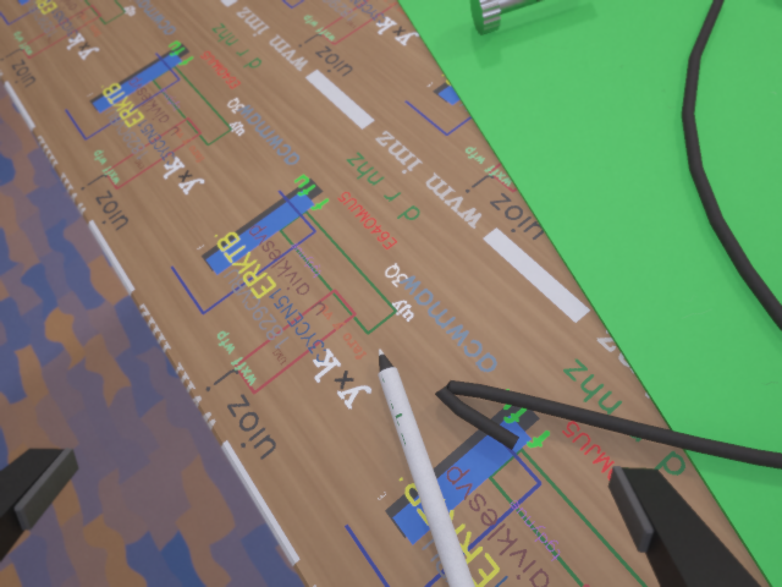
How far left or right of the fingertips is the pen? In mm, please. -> 20 to the right
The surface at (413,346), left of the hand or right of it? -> right
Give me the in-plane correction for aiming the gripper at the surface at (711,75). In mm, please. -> 168 to the right, 58 up
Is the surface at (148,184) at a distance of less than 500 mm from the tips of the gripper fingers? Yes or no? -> Yes.
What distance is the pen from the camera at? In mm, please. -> 202
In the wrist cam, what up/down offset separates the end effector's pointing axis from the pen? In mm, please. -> 79 down
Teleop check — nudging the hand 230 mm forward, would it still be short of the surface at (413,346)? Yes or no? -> No.
